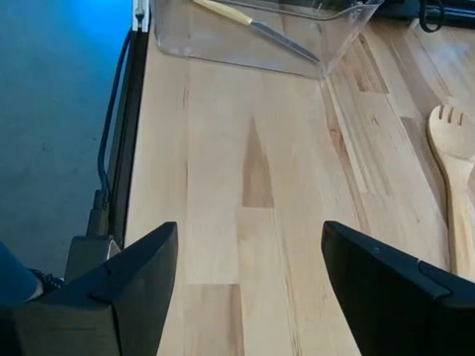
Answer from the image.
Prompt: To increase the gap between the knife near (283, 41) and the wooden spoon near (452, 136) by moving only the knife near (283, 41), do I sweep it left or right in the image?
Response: left

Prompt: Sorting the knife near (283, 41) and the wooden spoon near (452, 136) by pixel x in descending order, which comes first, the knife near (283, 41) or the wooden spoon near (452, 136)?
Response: the wooden spoon

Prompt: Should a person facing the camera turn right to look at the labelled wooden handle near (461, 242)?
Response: no

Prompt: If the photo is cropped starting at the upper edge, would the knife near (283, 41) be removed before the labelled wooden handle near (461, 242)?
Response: yes

